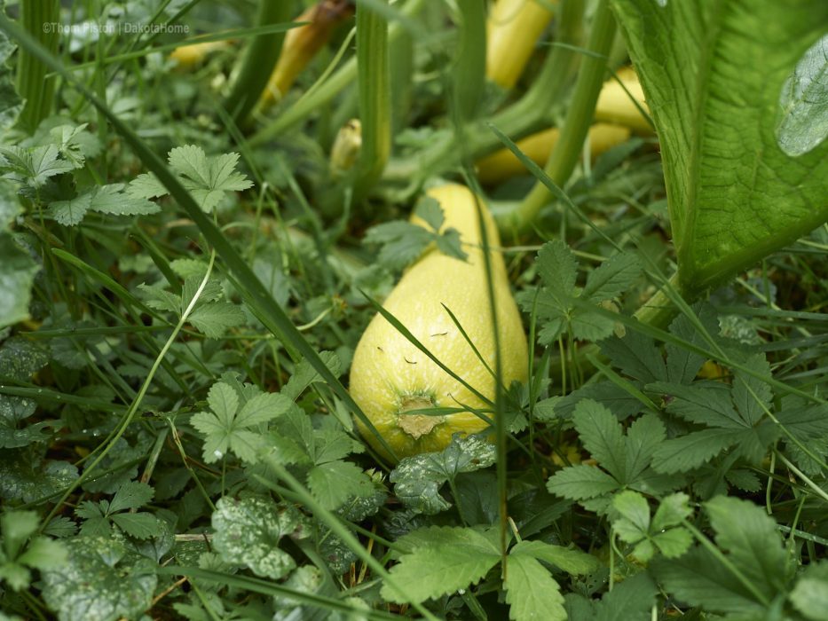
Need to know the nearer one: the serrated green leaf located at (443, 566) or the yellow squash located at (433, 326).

The serrated green leaf.

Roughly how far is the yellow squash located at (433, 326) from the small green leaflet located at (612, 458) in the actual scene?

12 centimeters.

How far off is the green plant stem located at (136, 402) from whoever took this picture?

48 centimeters.

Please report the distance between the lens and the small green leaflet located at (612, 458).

46 centimeters.

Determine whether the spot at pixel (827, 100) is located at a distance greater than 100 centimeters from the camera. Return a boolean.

False

